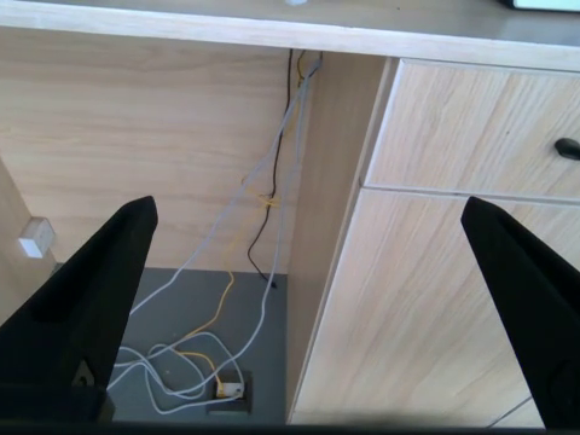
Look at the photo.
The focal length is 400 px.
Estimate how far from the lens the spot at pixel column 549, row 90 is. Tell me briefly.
The spot at pixel column 549, row 90 sits about 292 mm away.

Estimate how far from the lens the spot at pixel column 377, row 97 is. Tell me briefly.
The spot at pixel column 377, row 97 sits about 302 mm away.

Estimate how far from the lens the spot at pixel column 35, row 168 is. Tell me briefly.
The spot at pixel column 35, row 168 sits about 1117 mm away.

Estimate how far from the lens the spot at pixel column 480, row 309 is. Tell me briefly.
The spot at pixel column 480, row 309 sits about 524 mm away.

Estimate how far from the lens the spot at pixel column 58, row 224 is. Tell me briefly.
The spot at pixel column 58, row 224 sits about 1273 mm away.

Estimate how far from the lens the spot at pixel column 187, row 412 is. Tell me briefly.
The spot at pixel column 187, row 412 sits about 1121 mm away.

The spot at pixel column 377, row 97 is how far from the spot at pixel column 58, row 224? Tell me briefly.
roughly 1251 mm

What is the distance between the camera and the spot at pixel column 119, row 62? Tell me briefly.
It's 900 mm away.

